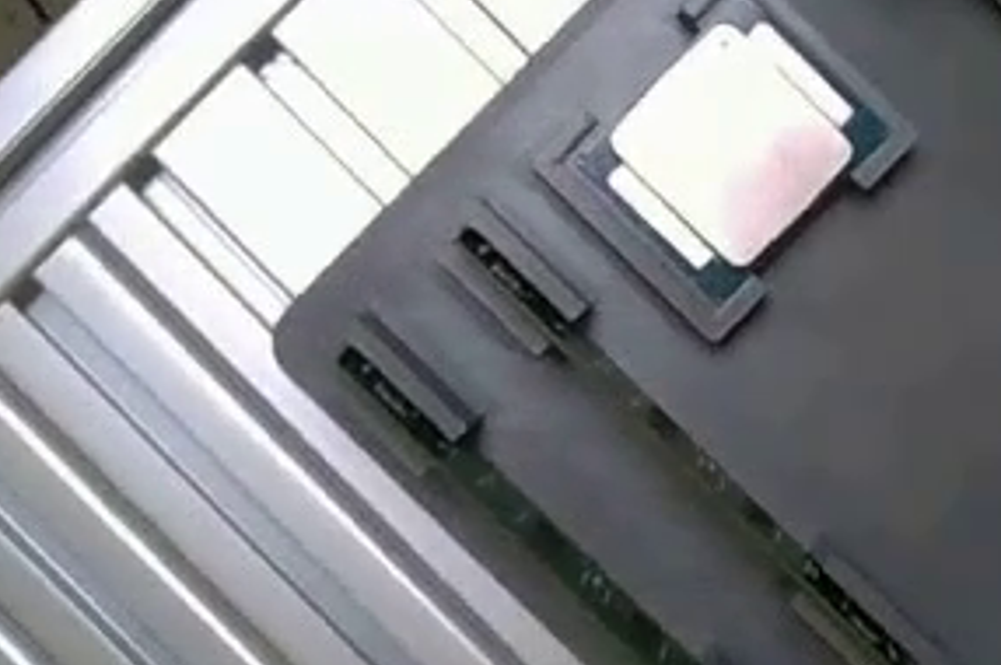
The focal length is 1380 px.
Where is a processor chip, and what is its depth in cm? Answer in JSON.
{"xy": [733, 141], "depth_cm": 29.9}
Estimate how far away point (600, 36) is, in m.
0.313
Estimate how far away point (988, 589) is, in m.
0.315
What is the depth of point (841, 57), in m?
0.311
